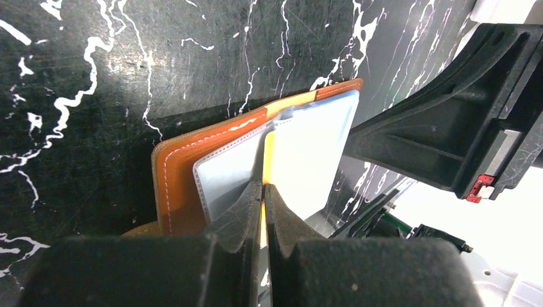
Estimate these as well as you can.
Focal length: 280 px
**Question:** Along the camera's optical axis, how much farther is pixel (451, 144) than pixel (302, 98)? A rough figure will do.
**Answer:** Roughly 25 millimeters.

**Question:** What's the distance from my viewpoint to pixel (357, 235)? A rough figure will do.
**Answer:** 456 millimeters from the camera.

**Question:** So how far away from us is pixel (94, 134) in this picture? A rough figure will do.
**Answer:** It's about 84 millimeters away.

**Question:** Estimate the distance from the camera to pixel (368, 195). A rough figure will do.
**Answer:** The camera is 405 millimeters from pixel (368, 195).

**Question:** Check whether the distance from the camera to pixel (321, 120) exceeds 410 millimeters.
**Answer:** No.

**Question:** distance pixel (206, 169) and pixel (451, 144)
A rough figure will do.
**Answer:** Somewhere around 157 millimeters.

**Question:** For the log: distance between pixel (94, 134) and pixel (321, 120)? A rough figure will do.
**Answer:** That's roughly 120 millimeters.

